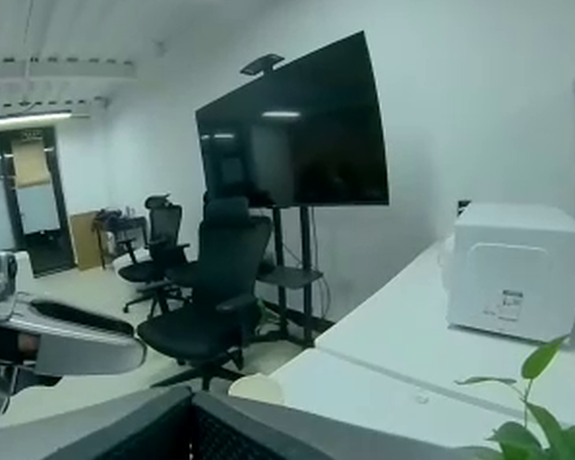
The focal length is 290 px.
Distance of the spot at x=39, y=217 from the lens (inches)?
142.8 inches
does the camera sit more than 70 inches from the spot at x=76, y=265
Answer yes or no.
yes
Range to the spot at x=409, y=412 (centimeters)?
46.4 centimeters
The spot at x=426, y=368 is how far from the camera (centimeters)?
56.8 centimeters
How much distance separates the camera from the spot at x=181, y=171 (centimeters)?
289.6 centimeters
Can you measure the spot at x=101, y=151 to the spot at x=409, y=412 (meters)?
5.193 meters
